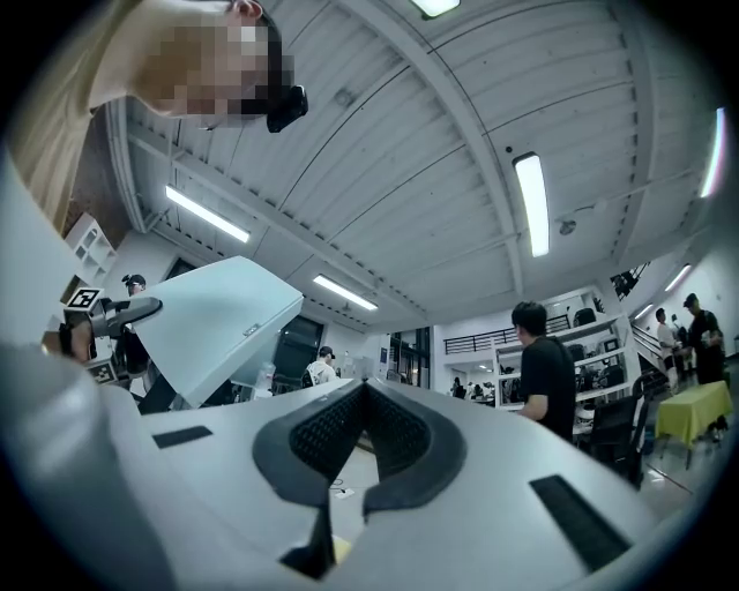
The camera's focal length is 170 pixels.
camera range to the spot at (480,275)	280.5 cm
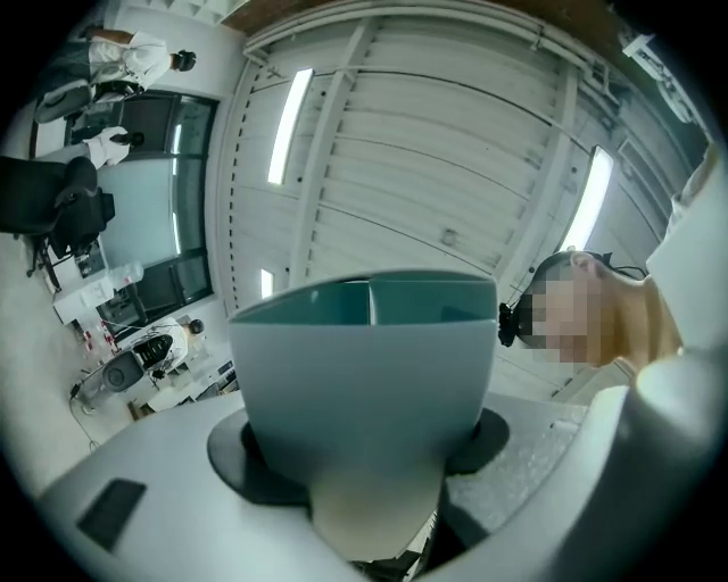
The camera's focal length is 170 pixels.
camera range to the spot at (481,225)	142.7 cm
